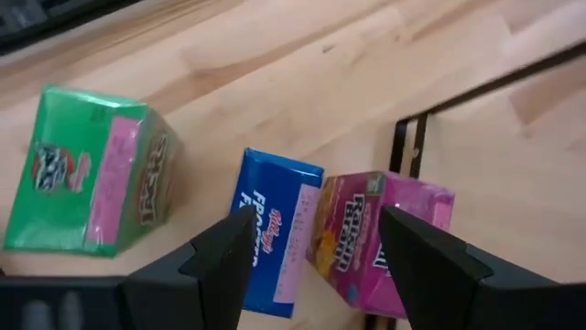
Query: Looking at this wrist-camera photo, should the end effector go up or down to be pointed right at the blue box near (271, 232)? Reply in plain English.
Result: To face the blue box near (271, 232) head-on, the arm should shift in its camera frame down.
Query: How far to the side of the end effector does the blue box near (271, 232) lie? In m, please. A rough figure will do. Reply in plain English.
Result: The side offset from the fingertips to the blue box near (271, 232) works out to 0.02 m left.
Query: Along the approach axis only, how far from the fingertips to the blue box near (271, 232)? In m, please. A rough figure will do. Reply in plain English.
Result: The approach-axis offset between the TCP and the blue box near (271, 232) is 0.02 m.
